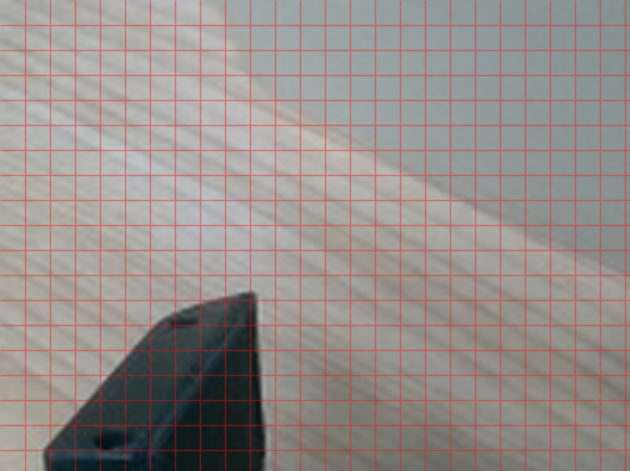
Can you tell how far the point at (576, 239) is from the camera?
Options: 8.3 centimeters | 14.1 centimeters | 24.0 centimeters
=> 14.1 centimeters
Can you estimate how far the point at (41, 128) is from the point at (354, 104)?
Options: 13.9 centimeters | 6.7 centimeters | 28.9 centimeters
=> 6.7 centimeters
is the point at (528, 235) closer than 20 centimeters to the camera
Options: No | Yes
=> Yes
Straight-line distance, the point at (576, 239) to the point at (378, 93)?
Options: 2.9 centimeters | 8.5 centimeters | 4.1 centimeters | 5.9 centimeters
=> 4.1 centimeters
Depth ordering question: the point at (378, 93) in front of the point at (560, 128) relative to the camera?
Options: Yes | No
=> No
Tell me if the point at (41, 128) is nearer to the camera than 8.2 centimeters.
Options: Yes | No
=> No
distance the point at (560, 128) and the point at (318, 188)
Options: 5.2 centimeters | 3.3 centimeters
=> 5.2 centimeters
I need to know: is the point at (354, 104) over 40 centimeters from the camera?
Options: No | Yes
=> No
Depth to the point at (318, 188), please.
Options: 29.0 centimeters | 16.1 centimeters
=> 16.1 centimeters
